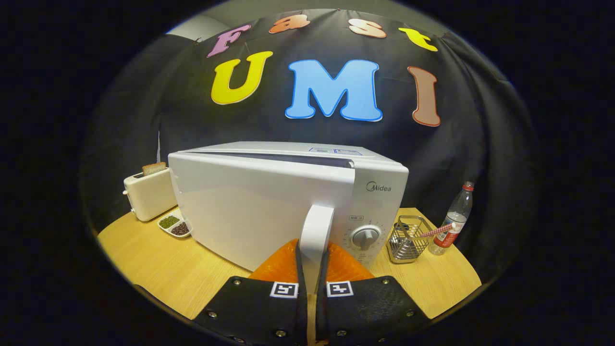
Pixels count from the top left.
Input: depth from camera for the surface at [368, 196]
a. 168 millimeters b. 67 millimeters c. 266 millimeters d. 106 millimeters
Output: a
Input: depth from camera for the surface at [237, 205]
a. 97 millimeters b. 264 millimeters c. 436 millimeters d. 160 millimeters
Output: d
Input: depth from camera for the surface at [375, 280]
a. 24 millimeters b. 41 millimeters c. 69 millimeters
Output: c
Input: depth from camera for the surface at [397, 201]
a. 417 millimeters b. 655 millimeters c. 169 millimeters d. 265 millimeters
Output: c
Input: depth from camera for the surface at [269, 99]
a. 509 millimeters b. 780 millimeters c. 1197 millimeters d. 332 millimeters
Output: a
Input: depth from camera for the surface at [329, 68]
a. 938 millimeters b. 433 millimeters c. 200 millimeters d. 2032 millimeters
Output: b
